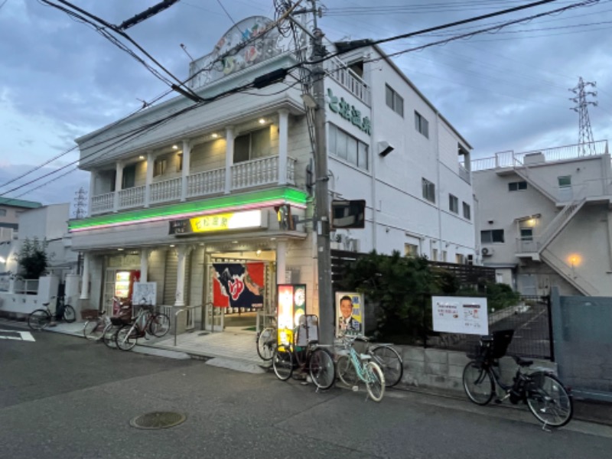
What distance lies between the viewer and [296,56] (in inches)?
429

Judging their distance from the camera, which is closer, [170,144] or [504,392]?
[504,392]

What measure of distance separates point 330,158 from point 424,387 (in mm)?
7131

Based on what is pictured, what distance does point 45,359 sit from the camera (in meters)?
9.62

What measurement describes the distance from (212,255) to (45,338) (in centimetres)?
621

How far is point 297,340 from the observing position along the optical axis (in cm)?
828

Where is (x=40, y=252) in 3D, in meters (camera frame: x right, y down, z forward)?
(-14.32, 1.22, 20.73)

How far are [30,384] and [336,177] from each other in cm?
905

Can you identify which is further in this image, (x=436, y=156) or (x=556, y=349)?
(x=436, y=156)

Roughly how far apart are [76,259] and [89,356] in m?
14.0

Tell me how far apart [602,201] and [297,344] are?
83.0 feet

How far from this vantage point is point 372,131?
1479cm

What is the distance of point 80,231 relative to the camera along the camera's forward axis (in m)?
16.6

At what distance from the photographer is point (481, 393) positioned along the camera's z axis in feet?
20.4

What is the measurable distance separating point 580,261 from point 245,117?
80.9 feet

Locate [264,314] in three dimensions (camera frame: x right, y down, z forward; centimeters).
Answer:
(-124, 252, 1146)

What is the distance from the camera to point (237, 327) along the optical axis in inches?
514

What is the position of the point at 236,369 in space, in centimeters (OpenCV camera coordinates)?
(-157, 318, 872)

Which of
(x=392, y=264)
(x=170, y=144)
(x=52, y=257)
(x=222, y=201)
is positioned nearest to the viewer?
(x=392, y=264)

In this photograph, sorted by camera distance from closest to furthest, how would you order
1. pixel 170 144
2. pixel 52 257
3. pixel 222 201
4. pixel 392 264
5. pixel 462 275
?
pixel 392 264 → pixel 222 201 → pixel 170 144 → pixel 462 275 → pixel 52 257

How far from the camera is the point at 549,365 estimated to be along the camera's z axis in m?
6.15

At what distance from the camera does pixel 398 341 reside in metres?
8.55

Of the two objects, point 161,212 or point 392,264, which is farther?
point 161,212
